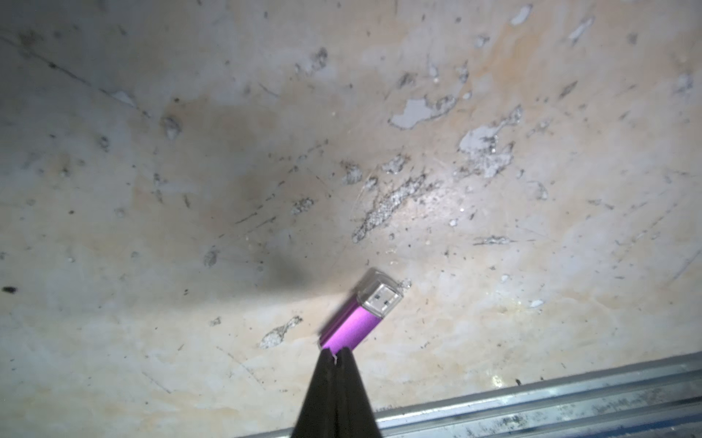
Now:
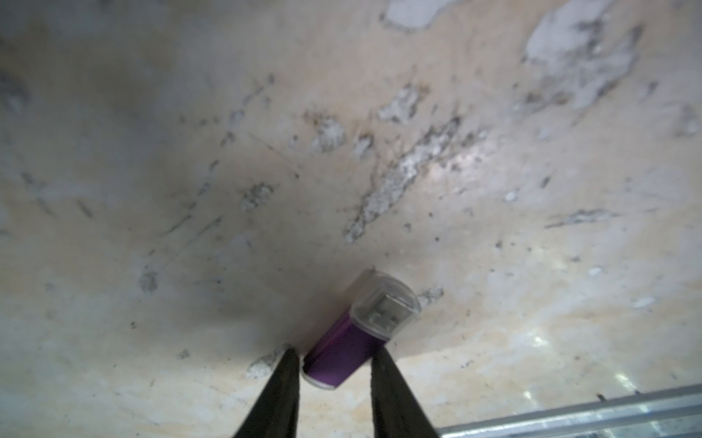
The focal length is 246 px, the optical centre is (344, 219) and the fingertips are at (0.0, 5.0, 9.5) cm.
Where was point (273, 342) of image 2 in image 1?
[288, 315]
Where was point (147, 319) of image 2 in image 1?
[198, 288]
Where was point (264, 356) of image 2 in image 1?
[278, 327]
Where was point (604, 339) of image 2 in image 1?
[515, 330]
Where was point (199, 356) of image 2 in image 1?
[228, 324]
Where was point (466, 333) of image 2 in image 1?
[425, 318]
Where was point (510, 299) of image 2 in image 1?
[454, 293]
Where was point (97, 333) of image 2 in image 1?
[154, 296]
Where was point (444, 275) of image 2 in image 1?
[412, 271]
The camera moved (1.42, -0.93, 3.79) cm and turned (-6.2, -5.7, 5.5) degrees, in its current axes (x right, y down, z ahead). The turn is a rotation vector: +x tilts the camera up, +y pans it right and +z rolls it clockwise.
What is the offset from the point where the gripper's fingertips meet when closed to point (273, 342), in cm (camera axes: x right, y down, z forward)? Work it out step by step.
Match in image 1: (288, 315)
Lens distortion: small
Without the rotation = (288, 315) rotated by (6.2, 5.7, -5.5) degrees = (322, 288)
Shift in y = 288 - 342 = -54 px
Pixels from centre = 288 - 219 = 69 px
Depth = (focal length × move down - pixels from centre × move ahead) / shift = (246 × (-0.93) - 69 × 3.79) / (-54) = (-228.78 - 261.51) / (-54) = -490.29 / (-54) = 9.1 cm
Right of the camera ≈ -2.6 cm
Down from the camera ≈ 4.3 cm
Offset = (right, down, depth) - fingertips = (-2.6, 4.3, 9.1) - (0.0, 5.0, 9.5) = (-2.6, -0.7, -0.4) cm
If I closed now, would that point be between the fingertips? maybe
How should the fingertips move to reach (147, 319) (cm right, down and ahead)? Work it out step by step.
Match in image 1: (198, 288)
Lens distortion: small
Without the rotation = (198, 288) rotated by (6.2, 5.7, -5.5) degrees = (238, 269)
Shift in x = 238 - 147 = 91 px
Pixels from centre = 238 - 344 = -106 px
Depth = (focal length × move right - pixels from centre × move ahead) / shift = (246 × 1.42 - (-106) × 3.79) / 91 = (349.32 - (-401.74)) / 91 = 751.06 / 91 = 8.3 cm
Right of the camera ≈ -6.6 cm
Down from the camera ≈ 3.2 cm
Offset = (right, down, depth) - fingertips = (-6.6, 3.2, 8.3) - (0.0, 5.0, 9.5) = (-6.6, -1.8, -1.2) cm
If I closed now, would that point be between the fingertips? no
